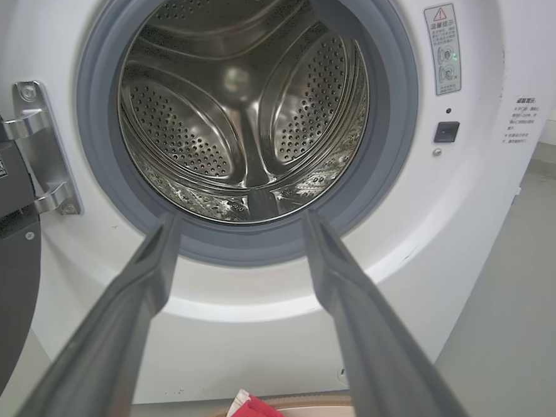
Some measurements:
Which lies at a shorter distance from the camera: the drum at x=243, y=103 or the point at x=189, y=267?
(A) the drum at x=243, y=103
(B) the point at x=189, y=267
B
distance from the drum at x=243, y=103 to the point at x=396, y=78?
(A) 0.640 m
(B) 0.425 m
B
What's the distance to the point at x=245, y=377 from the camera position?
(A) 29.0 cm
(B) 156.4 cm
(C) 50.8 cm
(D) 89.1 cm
C
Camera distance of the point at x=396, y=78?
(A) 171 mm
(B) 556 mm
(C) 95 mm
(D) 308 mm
D
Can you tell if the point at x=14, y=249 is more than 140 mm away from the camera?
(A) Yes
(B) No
A
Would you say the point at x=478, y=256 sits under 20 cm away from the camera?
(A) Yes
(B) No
B
